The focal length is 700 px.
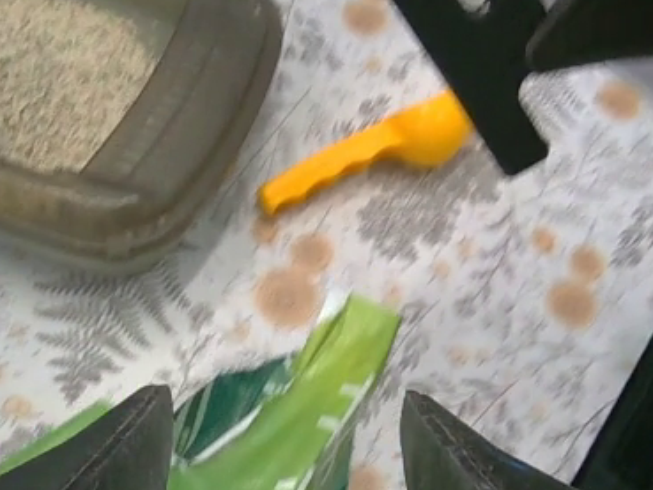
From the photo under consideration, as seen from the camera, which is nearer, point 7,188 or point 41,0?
point 7,188

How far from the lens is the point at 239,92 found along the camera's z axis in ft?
1.546

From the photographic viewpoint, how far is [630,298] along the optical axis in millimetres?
553

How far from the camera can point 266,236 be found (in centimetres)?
51.6

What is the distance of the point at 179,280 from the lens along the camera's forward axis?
1.595 ft

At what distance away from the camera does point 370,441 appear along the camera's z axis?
1.502 feet

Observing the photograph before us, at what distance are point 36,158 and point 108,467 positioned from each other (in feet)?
1.447

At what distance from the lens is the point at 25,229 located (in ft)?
1.331

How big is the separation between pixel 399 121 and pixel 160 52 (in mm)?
200

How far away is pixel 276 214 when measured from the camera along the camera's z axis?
20.70 inches

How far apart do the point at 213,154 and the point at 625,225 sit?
0.347 metres

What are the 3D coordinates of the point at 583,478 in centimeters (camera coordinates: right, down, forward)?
(17.9, 16.3, 47.7)

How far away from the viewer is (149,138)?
441 mm

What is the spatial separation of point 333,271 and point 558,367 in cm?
18.0

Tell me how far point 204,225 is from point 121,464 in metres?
0.412

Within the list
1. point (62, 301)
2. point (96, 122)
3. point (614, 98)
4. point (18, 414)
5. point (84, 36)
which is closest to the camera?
point (18, 414)

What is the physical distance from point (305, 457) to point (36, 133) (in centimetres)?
35.0

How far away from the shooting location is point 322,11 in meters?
0.630

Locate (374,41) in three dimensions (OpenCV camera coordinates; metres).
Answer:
(0.040, -0.174, 0.625)

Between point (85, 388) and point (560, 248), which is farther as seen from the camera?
point (560, 248)

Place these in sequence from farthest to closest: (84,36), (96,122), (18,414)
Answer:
(84,36) > (96,122) > (18,414)

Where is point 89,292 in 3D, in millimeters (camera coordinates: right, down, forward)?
(-163, 33, 469)

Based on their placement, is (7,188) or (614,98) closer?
(7,188)
